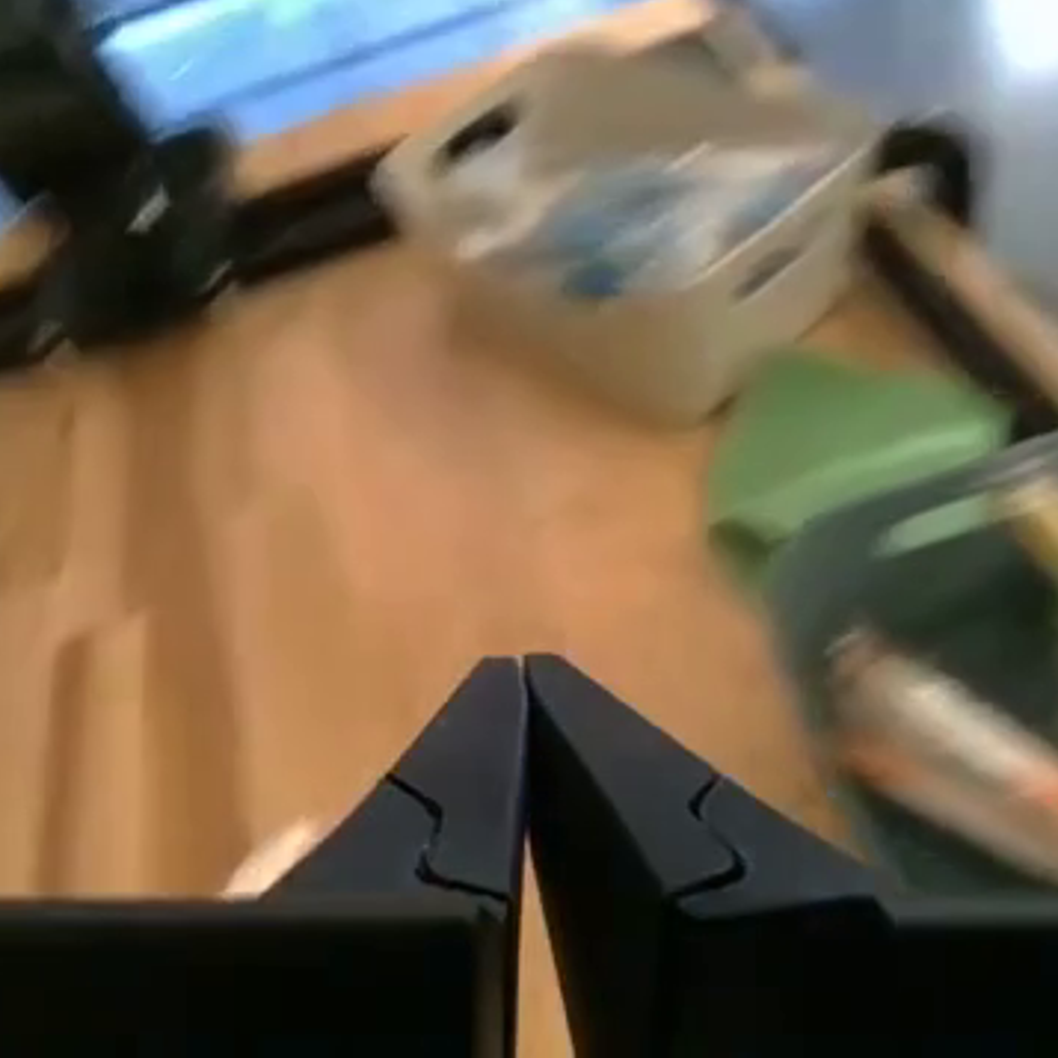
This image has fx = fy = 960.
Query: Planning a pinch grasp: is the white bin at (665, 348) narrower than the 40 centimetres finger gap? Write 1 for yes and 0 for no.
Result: 1
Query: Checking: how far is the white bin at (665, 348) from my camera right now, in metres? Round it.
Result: About 0.38 metres from the camera.
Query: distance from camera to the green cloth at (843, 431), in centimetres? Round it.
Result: It's about 37 centimetres away.
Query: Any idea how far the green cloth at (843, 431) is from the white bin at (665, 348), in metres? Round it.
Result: About 0.08 metres.
